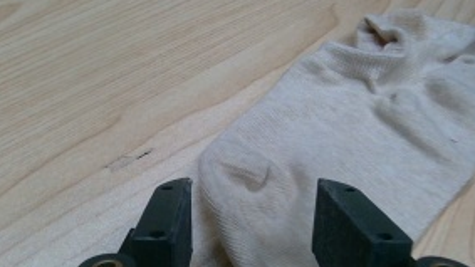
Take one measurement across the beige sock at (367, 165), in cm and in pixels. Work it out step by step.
True size ≈ 8.6 cm
Edge pixels: (282, 77), (427, 226)
Size in the image = sqrt((427 - 282)^2 + (226 - 77)^2) = 208 px
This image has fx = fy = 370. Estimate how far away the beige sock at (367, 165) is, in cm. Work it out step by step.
Depth = focal length * true size / size in the image = 370 * 8.6 / 208 = 15.3 cm
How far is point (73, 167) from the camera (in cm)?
13.3
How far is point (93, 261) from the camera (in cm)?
7.1
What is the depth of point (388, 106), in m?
0.16
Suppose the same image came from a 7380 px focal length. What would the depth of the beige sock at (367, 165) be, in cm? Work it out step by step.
Depth = focal length * true size / size in the image = 7380 * 8.6 / 208 = 305.1 cm
